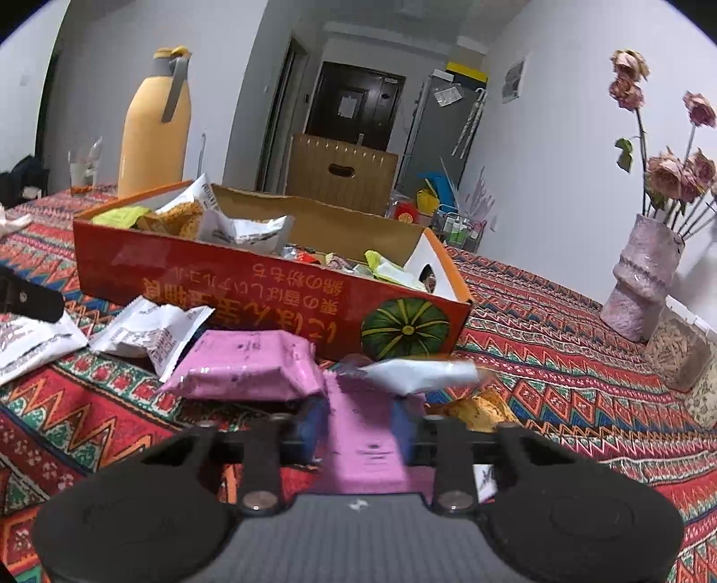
[request] Which of the pink packet at (365, 441) and the snack-filled red box at (278, 287) is at the greater distance from the camera?
[reply] The snack-filled red box
[request] Which of the surface at (283, 126) and the surface at (211, 345) is at the greater distance from the camera?
[reply] The surface at (283, 126)
[request] Which of the surface at (381, 106) and the surface at (604, 175) is at the greater distance from the camera?
[reply] The surface at (381, 106)
[request] Which of the surface at (470, 414) and the surface at (448, 72) is at the greater distance from the camera?
[reply] The surface at (448, 72)
[request] What's the depth to the surface at (431, 196)?
[reply] Approximately 249.9 cm
[request] Estimate the real-world distance between the pink packet at (365, 441) and the surface at (431, 196).
[reply] Approximately 266.5 cm
